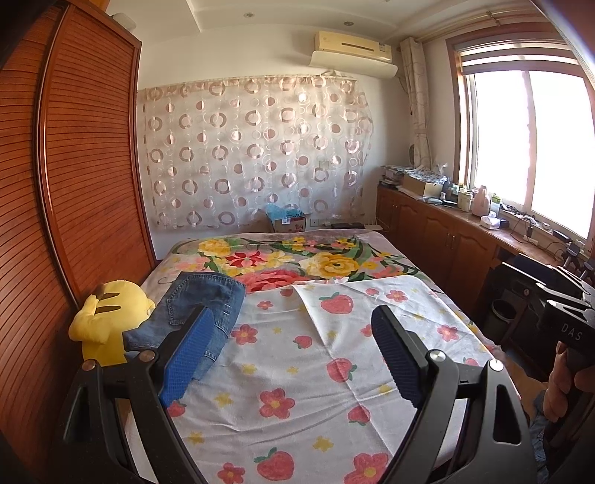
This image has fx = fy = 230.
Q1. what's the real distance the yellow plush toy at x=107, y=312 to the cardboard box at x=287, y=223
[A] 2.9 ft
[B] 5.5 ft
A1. B

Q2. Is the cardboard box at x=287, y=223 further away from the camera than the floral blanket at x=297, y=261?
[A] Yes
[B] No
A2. A

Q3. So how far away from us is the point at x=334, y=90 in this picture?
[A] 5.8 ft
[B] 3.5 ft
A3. A

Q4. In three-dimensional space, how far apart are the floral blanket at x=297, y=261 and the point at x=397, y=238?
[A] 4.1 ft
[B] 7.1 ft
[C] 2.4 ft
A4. A

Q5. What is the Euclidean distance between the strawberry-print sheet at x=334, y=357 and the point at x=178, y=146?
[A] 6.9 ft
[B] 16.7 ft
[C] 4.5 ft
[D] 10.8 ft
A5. A

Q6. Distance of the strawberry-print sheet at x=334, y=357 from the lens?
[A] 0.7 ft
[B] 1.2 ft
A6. B

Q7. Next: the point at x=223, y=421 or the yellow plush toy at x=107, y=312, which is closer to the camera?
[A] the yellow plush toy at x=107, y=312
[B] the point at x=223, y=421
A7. B

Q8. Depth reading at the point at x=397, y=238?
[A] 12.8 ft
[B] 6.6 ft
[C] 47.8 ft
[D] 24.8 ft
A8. B

